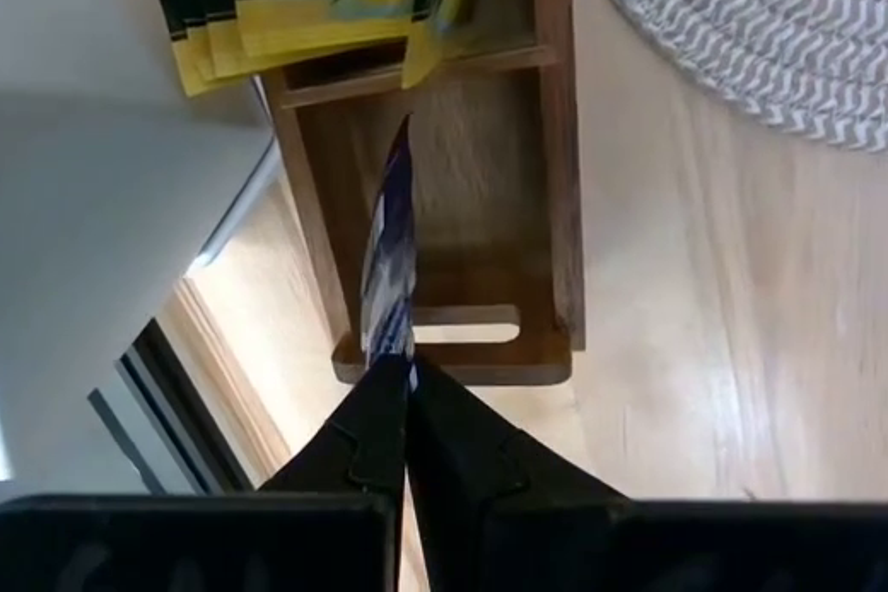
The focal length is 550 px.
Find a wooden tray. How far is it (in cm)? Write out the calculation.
Position in the image: (492, 104)
Edge pixels: (294, 192), (575, 179)
Size in pixels = √((575 - 294)² + (192 - 179)²) = 281 px
Physical size ≈ 7.6 cm
Distance from the camera = focal length · physical size / size in pixels = 550 · 7.6 / 281 = 14.9 cm
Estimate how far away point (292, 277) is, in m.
0.233
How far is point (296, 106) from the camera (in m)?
0.145
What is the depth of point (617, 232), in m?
0.184
